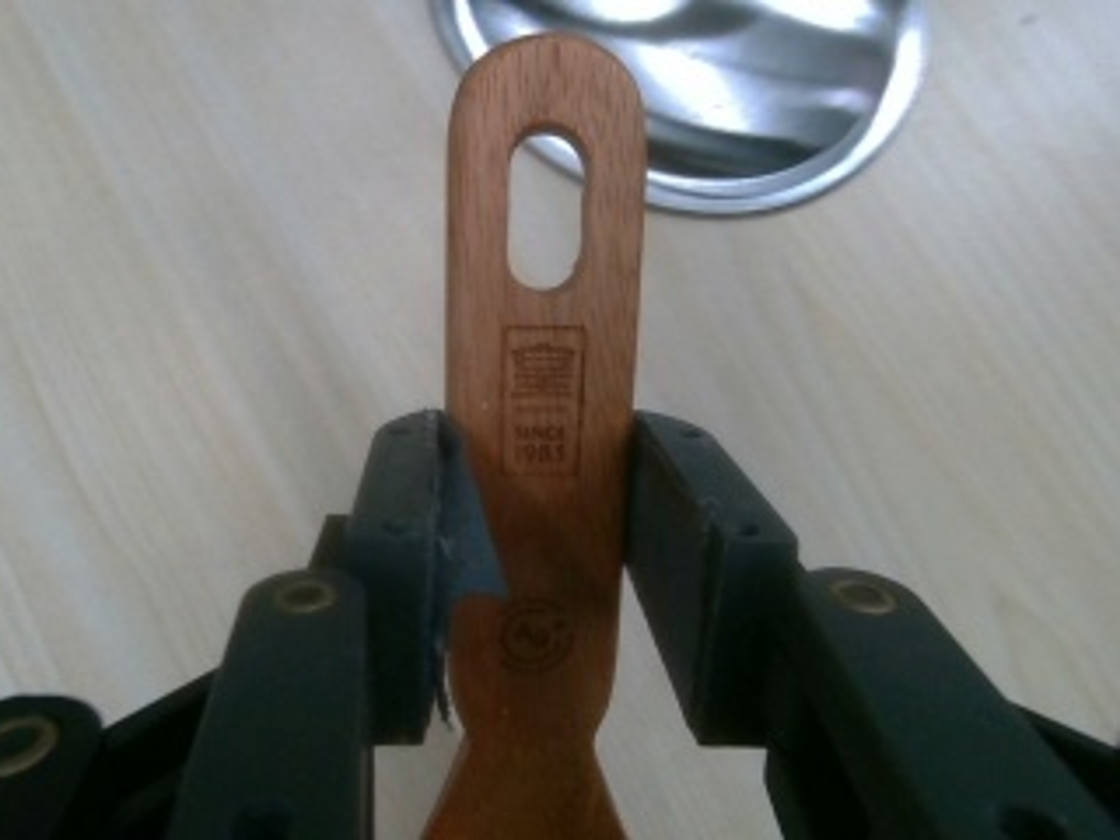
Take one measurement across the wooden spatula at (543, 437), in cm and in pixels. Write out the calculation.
Real size ≈ 2.0 cm
Edges: (465, 435), (629, 440)
Apparent size = √((629 − 465)² + (440 − 435)²) = 164 px
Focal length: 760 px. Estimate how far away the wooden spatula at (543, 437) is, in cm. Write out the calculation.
Distance from the camera = focal length × real size / apparent size = 760 × 2.0 / 164 = 9.3 cm
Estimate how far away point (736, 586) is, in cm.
7.2
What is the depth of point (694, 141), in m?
0.200
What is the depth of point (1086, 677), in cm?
19.3
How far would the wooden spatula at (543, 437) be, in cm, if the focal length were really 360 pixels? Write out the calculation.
Distance from the camera = focal length × real size / apparent size = 360 × 2.0 / 164 = 4.4 cm
